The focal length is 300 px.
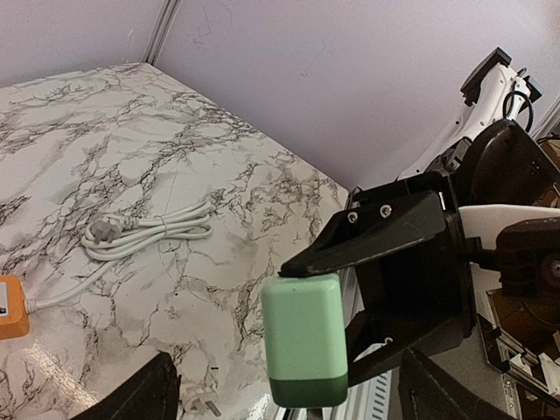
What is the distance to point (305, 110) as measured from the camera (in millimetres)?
725

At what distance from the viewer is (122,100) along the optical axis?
52.7 cm

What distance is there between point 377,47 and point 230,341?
67.4cm

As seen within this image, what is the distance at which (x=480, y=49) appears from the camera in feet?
1.71

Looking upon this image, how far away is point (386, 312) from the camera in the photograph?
167mm

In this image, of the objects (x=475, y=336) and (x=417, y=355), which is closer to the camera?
(x=417, y=355)

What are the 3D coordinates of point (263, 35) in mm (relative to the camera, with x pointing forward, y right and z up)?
(661, -55, 462)

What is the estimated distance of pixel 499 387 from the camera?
454 mm

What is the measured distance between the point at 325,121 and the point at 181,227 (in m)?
0.50

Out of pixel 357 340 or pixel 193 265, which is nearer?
pixel 357 340

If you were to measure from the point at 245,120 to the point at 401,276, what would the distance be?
2.328ft

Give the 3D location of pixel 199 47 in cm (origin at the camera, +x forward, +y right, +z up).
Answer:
(72.0, -24.4, 47.5)

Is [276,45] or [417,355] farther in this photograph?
[276,45]

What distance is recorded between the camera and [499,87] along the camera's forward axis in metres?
0.30

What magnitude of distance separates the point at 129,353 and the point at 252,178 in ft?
1.29

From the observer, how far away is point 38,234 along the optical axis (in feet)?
0.83

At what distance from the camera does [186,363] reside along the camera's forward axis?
0.26 metres
